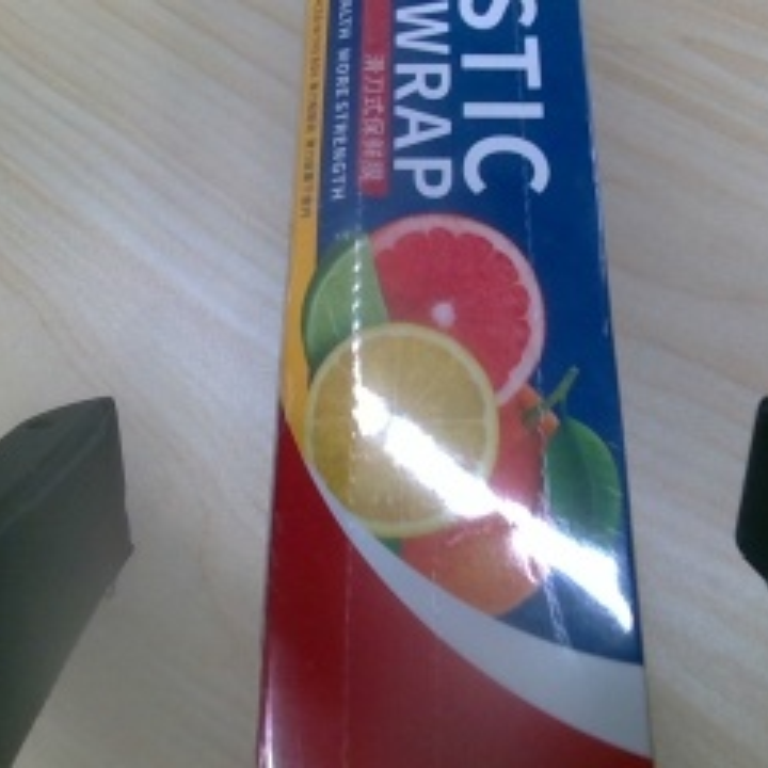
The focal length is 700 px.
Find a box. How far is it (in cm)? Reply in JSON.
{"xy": [456, 625], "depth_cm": 9.3}
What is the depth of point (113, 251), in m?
0.18
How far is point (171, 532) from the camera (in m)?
0.15
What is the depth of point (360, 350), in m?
0.11
